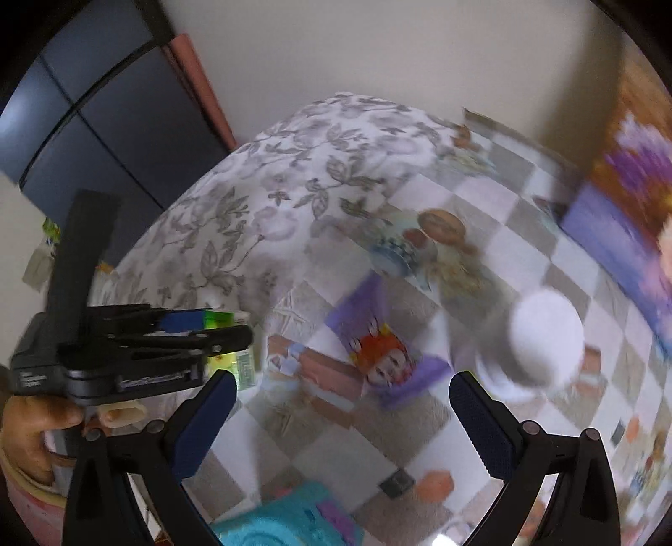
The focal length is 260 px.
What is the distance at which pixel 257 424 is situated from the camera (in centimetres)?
20.0

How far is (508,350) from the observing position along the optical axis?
97 millimetres

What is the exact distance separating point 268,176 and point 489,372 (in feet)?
1.153

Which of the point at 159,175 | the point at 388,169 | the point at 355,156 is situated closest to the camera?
the point at 388,169

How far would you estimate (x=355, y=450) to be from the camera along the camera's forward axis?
0.586 ft

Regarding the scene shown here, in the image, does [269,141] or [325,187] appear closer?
[325,187]

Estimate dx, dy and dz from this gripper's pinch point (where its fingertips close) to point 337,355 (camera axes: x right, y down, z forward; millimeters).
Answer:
(-4, 14, 84)

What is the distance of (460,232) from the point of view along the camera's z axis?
237 mm

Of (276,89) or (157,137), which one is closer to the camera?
(276,89)

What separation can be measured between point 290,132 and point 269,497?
1.654 feet

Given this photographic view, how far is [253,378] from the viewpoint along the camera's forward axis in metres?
0.203

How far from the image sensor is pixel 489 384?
124 mm

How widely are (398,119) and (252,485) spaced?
1.692ft

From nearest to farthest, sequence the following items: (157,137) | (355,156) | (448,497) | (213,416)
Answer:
(213,416)
(448,497)
(355,156)
(157,137)

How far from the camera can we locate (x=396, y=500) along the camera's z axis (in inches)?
6.07

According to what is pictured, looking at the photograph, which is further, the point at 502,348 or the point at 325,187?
the point at 325,187

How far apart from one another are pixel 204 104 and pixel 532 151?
53.77 inches

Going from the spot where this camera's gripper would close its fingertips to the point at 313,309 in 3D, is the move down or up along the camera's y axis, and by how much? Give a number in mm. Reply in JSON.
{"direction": "up", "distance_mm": 24}

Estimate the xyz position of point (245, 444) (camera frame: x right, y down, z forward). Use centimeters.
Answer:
(-8.6, 13.4, 19.3)

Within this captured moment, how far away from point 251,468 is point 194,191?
0.417 metres

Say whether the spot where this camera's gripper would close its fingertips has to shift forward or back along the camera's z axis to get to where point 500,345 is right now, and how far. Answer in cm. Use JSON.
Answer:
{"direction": "back", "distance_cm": 2.2}

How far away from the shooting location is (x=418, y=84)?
0.314m

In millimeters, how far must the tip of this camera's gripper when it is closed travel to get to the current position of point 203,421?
74

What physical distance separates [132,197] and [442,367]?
1.320m

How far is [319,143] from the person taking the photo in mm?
342

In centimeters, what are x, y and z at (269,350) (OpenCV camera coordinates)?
(-6.5, 5.0, 22.6)

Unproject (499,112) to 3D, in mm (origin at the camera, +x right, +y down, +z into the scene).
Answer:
(236, -274, 256)
